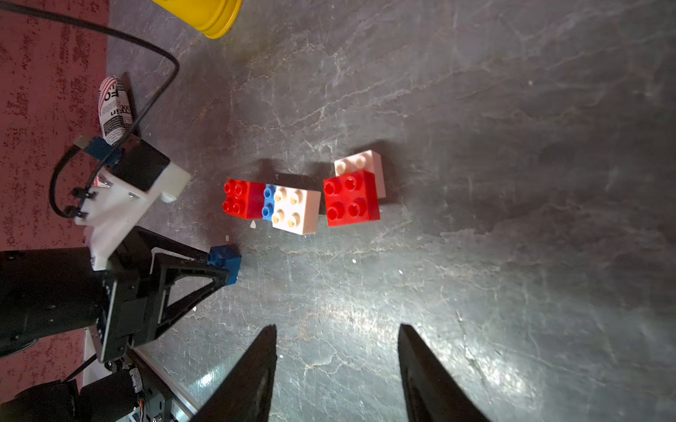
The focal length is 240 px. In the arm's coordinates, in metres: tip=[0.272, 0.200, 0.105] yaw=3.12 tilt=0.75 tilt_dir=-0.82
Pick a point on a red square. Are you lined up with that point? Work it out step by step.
Red square: pixel (350, 195)
Where the gripper would land, going straight down: (405, 287)
Error right in the picture ≈ -0.024 m
Error up in the picture ≈ 0.060 m
Picture right, in the arm's axes = (cos(yaw), sin(yaw)) = (cos(3.12), sin(3.12)) = (-1.000, 0.022)
Picture up, in the arm's axes = (-sin(yaw), cos(yaw)) = (-0.022, -1.000)
Move = error right × picture right + error up × picture up = -0.024 × (-1.000, 0.022) + 0.060 × (-0.022, -1.000) = (0.023, -0.061) m
Target = tip + move = (0.272, 0.200) + (0.023, -0.061) = (0.295, 0.139) m
Length of the move = √(0.023² + (-0.061)²) = 0.065 m
Lined up (within 0.02 m)? 0.065 ≥ 0.02, so no
